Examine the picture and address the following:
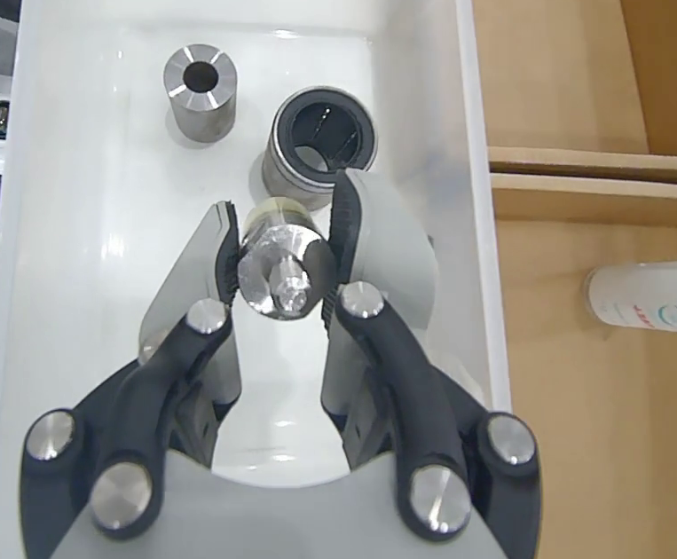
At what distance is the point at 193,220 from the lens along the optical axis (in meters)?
0.247

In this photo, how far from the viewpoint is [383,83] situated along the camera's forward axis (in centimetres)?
26.9

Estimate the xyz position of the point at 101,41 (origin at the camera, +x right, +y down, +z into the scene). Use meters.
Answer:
(-0.149, -0.147, 0.231)

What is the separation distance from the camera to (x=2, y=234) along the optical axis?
13.8 centimetres

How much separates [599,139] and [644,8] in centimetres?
11.6

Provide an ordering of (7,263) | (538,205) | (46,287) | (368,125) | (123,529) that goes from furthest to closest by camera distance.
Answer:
(538,205) → (368,125) → (46,287) → (7,263) → (123,529)

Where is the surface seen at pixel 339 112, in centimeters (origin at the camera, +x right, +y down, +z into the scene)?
(0.0, -8.2, 20.0)

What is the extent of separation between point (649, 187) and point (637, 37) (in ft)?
0.555

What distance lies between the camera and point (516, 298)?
291 mm

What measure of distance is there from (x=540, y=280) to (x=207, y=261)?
255 millimetres

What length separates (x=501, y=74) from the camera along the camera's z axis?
29.4 centimetres

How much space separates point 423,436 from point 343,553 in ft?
0.066

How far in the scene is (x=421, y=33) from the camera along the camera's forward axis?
0.216 meters

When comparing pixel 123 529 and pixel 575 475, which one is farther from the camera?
pixel 575 475

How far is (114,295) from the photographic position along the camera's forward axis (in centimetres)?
23.7

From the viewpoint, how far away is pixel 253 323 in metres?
0.256

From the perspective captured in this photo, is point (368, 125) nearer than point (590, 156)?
Yes

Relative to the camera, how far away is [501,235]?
11.41 inches

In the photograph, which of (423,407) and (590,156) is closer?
(423,407)

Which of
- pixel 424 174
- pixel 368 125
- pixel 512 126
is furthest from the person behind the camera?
pixel 512 126

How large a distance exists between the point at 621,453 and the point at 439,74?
0.909 feet

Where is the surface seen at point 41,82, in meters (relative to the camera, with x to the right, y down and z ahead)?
(-0.118, -0.076, 0.145)

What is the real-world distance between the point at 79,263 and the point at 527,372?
0.282m
